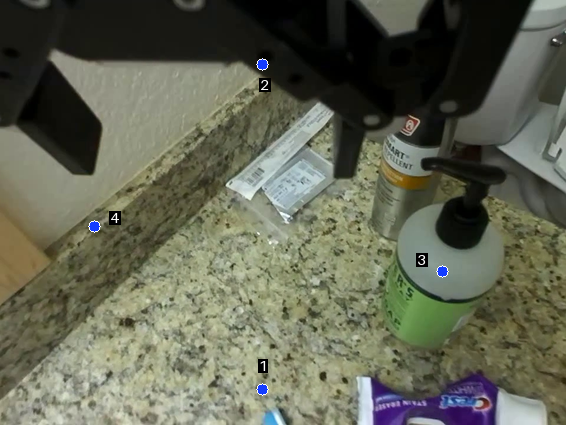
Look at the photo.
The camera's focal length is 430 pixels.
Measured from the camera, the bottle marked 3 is 260 millimeters away.
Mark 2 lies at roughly 87 millimeters from the camera.
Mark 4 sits 351 millimeters from the camera.
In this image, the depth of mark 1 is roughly 341 millimeters.
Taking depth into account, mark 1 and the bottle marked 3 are 173 millimeters apart.
